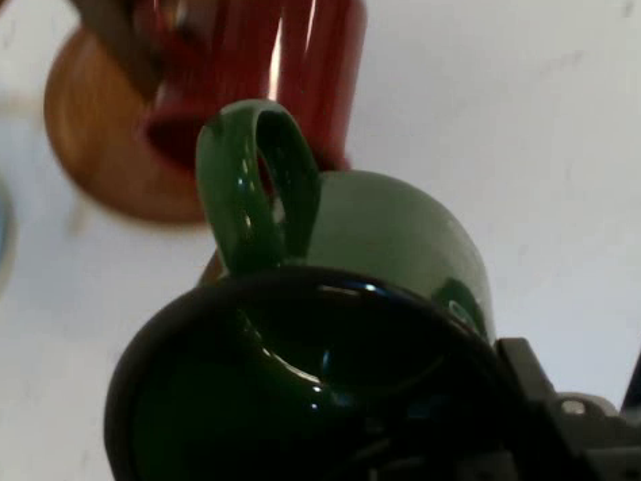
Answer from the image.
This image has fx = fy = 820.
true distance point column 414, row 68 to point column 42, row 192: 0.22 m
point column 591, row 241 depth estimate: 0.43 m
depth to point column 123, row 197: 0.45 m
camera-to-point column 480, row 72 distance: 0.45 m
